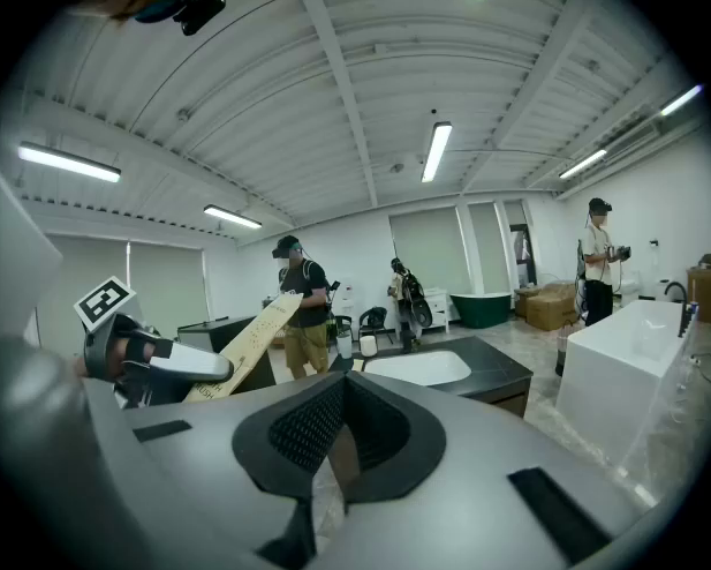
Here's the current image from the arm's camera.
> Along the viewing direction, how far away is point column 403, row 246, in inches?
The camera sees point column 403, row 246 at a depth of 141.1 in.
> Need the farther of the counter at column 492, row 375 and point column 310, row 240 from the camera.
Depth comparison of the counter at column 492, row 375 and point column 310, row 240: the farther is point column 310, row 240.
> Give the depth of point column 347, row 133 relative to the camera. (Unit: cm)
The camera is separated from point column 347, row 133 by 161.9 cm.
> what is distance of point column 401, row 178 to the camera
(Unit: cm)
Along the camera's viewing axis, point column 401, row 178 is 274.7 cm out.
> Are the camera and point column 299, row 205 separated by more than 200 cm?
yes
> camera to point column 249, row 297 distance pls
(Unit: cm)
Point column 249, row 297 lies at roughly 401.5 cm from the camera.
